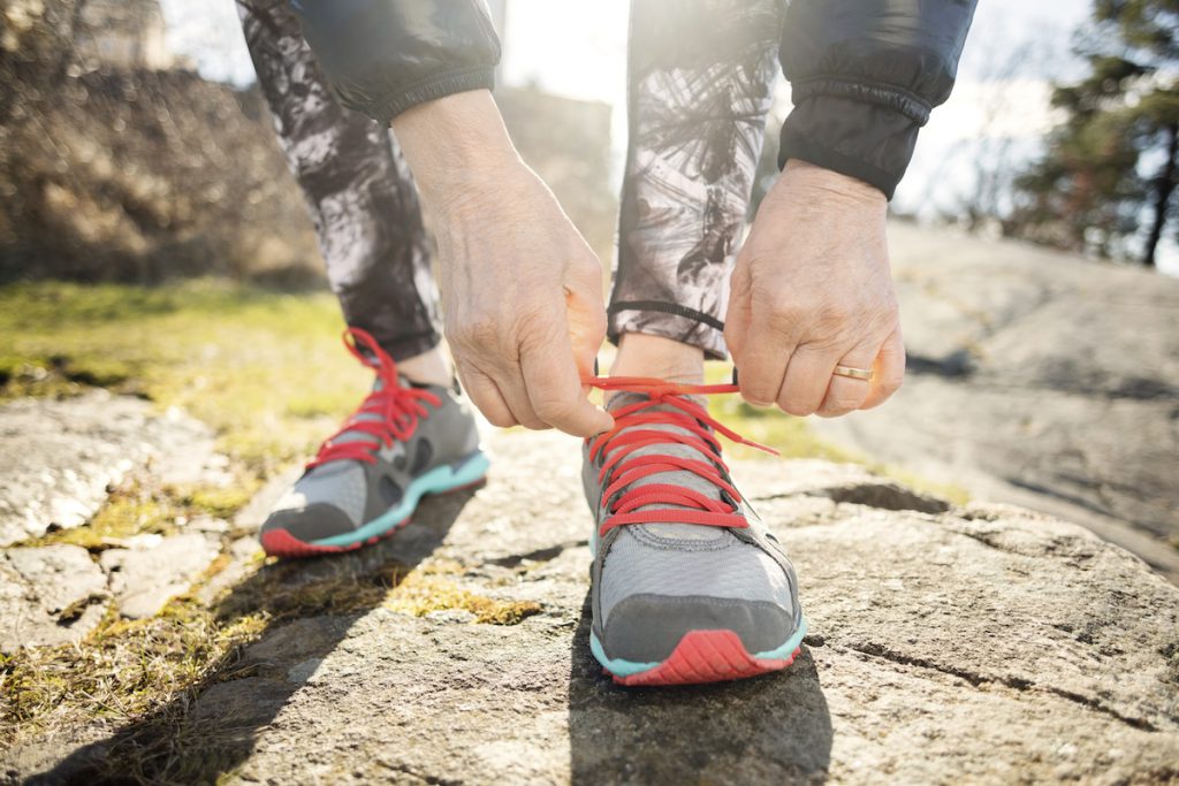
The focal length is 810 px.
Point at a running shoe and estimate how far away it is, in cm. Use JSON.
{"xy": [682, 547], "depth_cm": 43.2}
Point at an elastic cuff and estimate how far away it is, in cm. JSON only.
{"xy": [851, 139], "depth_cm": 39.5}
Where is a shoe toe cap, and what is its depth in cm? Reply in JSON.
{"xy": [686, 616], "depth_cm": 38.8}
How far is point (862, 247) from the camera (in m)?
0.403
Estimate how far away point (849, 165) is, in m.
0.398
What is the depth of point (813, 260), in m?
0.396
